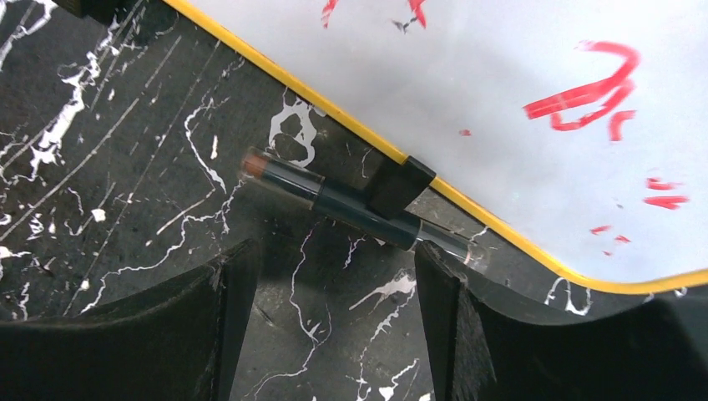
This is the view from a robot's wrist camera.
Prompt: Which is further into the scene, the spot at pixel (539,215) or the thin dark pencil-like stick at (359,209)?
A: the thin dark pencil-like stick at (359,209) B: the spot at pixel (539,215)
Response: A

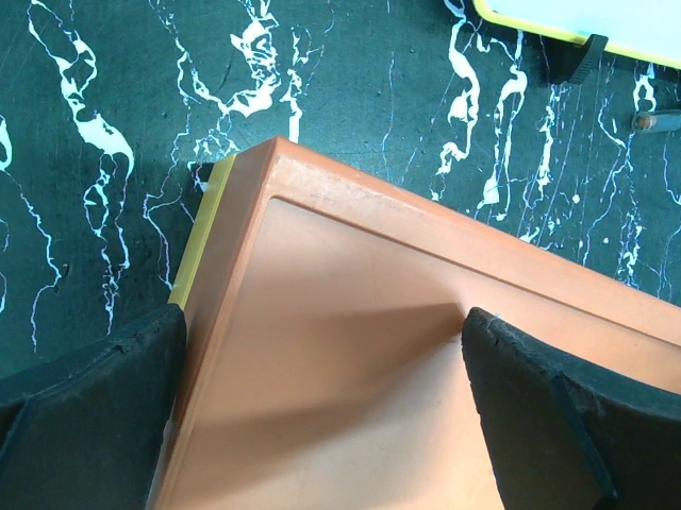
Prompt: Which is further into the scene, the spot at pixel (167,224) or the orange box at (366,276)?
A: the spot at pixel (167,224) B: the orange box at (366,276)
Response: A

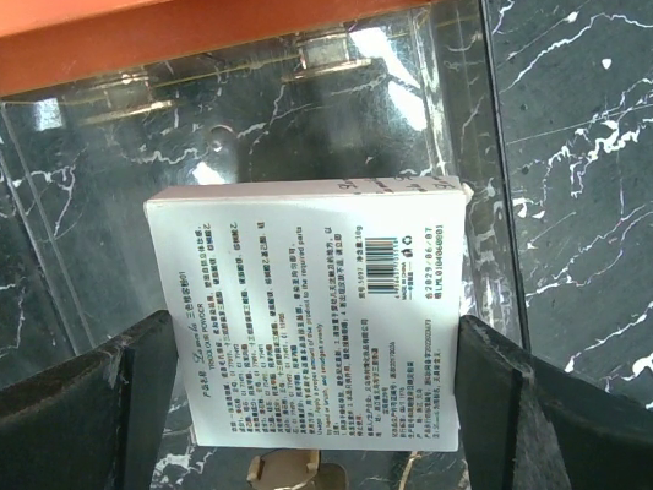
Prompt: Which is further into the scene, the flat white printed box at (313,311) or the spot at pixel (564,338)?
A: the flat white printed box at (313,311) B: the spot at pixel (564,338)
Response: B

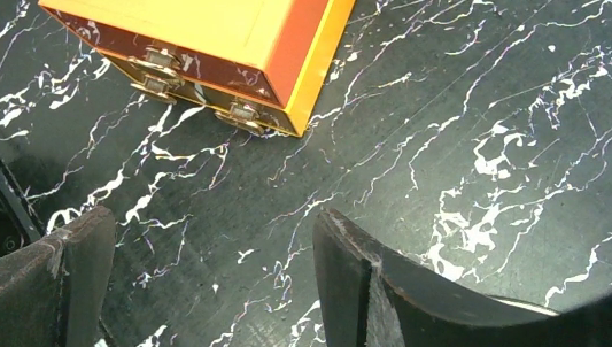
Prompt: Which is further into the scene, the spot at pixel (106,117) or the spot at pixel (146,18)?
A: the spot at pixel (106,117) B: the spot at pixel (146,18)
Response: A

